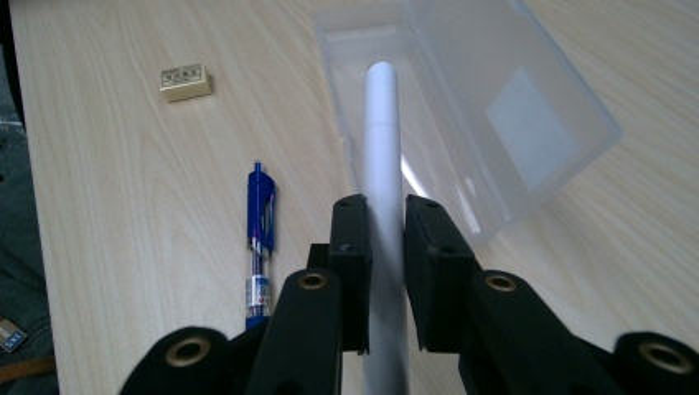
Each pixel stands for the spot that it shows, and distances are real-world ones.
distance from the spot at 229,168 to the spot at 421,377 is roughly 16 centimetres
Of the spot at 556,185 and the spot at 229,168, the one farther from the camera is the spot at 229,168.
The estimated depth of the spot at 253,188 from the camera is 21 centimetres.
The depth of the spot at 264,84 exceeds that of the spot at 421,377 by 10 centimetres.
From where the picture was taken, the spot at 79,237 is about 20 centimetres away.
